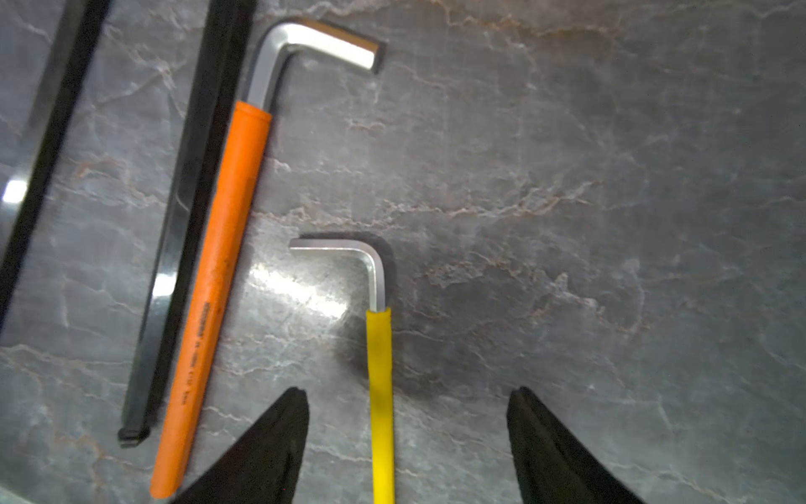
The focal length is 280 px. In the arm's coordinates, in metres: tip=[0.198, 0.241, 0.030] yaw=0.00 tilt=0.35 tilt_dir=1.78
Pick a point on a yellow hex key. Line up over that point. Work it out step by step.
Yellow hex key: pixel (380, 370)
Where the gripper would land: (408, 375)
Gap right in the picture ≈ -0.011 m
Gap up in the picture ≈ 0.004 m
Picture right, in the arm's axes = (cos(yaw), sin(yaw)) = (cos(0.00), sin(0.00)) = (1.000, 0.000)
Picture up, in the arm's axes = (-sin(yaw), cos(yaw)) = (0.000, 1.000)
Move = gap right × picture right + gap up × picture up = -0.011 × (1.000, 0.000) + 0.004 × (0.000, 1.000) = (-0.011, 0.004) m
New position = tip + move = (0.198, 0.241) + (-0.011, 0.004) = (0.187, 0.245) m
Distance to move = √((-0.011)² + 0.004²) = 0.012 m
Already lined up (within 0.02 m)? 0.012 < 0.02, so yes
